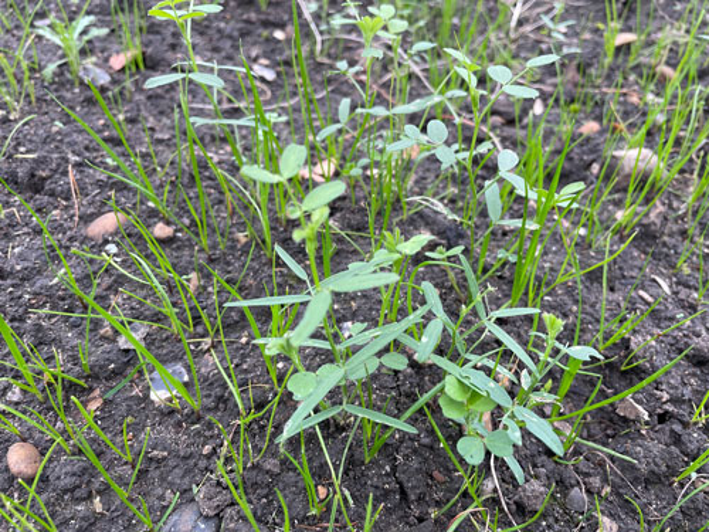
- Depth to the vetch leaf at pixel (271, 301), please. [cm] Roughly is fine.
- I'd estimate 33 centimeters.
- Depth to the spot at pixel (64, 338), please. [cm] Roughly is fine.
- I'd estimate 40 centimeters.
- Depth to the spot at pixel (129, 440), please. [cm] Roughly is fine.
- I'd estimate 37 centimeters.
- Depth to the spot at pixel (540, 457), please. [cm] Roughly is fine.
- I'd estimate 37 centimeters.
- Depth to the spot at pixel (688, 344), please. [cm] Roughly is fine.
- I'd estimate 42 centimeters.
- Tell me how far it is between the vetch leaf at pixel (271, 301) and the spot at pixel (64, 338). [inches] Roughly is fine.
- Approximately 5 inches.
